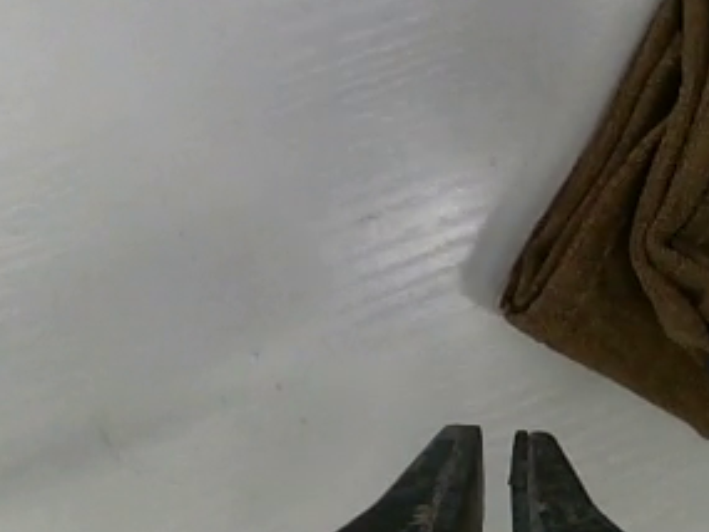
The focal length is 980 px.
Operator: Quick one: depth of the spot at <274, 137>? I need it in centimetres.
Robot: Its depth is about 19 cm.
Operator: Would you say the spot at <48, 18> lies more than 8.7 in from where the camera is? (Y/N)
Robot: N
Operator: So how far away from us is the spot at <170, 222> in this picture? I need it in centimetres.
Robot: Roughly 18 cm from the viewpoint.
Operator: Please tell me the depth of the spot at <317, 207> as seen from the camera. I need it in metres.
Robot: 0.19 m or so.
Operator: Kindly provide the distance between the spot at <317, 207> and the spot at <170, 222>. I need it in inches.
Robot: roughly 1 in
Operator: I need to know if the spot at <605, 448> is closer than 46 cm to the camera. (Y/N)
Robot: Y
